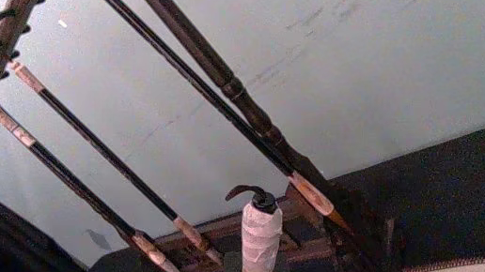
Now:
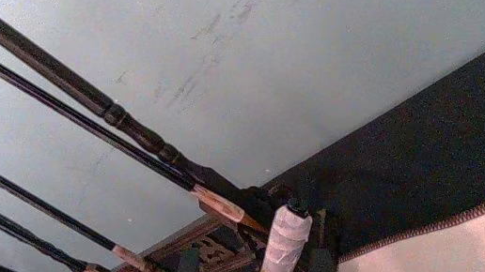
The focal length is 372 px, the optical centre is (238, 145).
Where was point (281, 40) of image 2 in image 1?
[377, 45]
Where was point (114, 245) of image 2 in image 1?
[176, 215]
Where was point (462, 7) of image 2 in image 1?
out of view
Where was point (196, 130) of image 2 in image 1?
hidden
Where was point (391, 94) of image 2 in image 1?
[474, 119]
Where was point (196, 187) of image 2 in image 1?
[295, 173]
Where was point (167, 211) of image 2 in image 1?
[206, 193]
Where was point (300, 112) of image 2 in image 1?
[373, 120]
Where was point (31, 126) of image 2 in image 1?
[95, 85]
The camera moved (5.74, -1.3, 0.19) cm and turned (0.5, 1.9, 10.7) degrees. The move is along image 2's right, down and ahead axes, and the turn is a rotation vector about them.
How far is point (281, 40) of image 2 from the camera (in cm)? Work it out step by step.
Match in image 1: (377, 45)
Lens distortion: small
Without the rotation = (377, 45) rotated by (-0.5, -1.9, -10.7) degrees = (343, 27)
Shift in x = 343 − 281 = 62 px
Pixels from centre = 343 − 238 = 105 px
Depth = (focal length × move right − pixels from centre × move ahead) / shift = (372 × 5.74 − 105 × 0.19) / 62 = (2135.28 − 19.95) / 62 = 2115.33 / 62 = 34.1 cm
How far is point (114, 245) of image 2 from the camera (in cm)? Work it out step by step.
Match in image 1: (176, 215)
Lens distortion: small
Without the rotation = (176, 215) rotated by (-0.5, -1.9, -10.7) degrees = (178, 230)
Shift in x = 178 − 114 = 64 px
Pixels from centre = 178 − 238 = -60 px
Depth = (focal length × move right − pixels from centre × move ahead) / shift = (372 × 5.74 − (-60) × 0.19) / 64 = (2135.28 − (-11.4)) / 64 = 2146.68 / 64 = 33.5 cm
